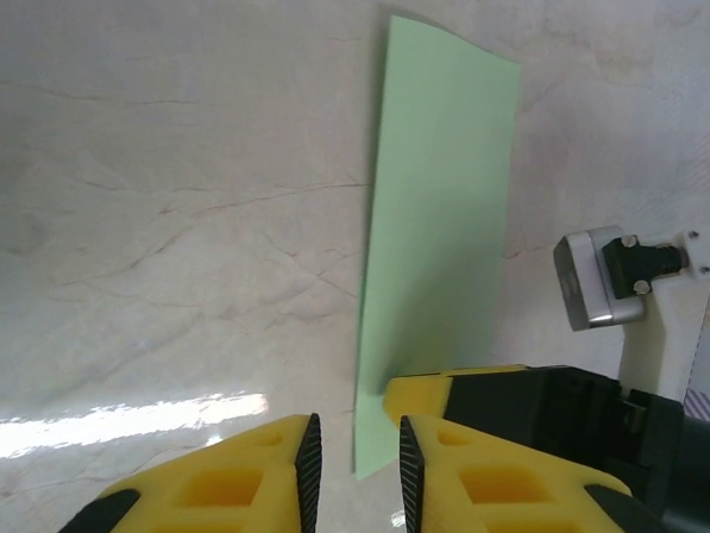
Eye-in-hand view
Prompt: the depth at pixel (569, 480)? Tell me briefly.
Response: Roughly 0.064 m.

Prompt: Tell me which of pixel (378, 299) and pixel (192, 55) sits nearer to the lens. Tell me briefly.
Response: That would be pixel (192, 55).

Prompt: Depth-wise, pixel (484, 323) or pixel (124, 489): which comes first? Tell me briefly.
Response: I'd say pixel (124, 489).

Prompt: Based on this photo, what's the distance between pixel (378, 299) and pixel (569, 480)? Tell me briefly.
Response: I get 0.145 m.

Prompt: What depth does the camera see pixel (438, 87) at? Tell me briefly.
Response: 0.206 m.

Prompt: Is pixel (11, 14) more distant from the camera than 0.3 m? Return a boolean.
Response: False

